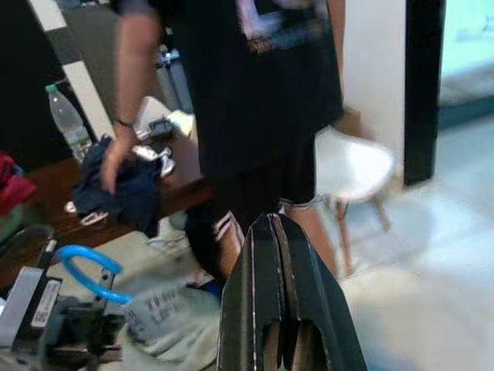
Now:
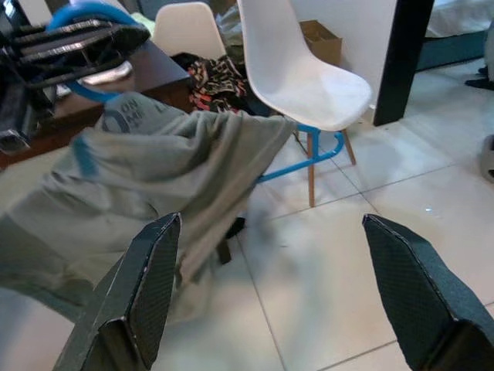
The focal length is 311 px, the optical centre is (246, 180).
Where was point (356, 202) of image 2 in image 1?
[395, 267]
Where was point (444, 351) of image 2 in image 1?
on the gripper
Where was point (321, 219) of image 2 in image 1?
[361, 287]
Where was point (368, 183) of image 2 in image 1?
[406, 247]
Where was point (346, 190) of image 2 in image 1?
[383, 256]
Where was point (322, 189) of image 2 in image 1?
[358, 256]
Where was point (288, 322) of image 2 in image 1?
out of view
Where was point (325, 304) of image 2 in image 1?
out of view
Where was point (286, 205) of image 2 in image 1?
hidden
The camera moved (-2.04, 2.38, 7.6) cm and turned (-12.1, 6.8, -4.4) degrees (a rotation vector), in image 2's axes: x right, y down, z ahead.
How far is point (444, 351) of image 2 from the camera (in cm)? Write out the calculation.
In image 1: it moves with the camera, so can't triangulate
Depth by eye: about 6.8 cm
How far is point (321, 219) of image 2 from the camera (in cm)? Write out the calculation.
In image 1: (361, 287)
Lens distortion: small
Corrected for the turn = (361, 287) rotated by (12.1, -6.8, 4.4) degrees = (311, 222)
Parallax in x = 311 - 321 = -10 px
Pixels from centre = 311 - 246 = 65 px
Depth = (focal length * move right - pixels from centre * move ahead) / parallax = (311 * (-2.04) - 65 * 7.6) / (-10) = (-634.44 - 494) / (-10) = -1128.44 / (-10) = 112.8 cm
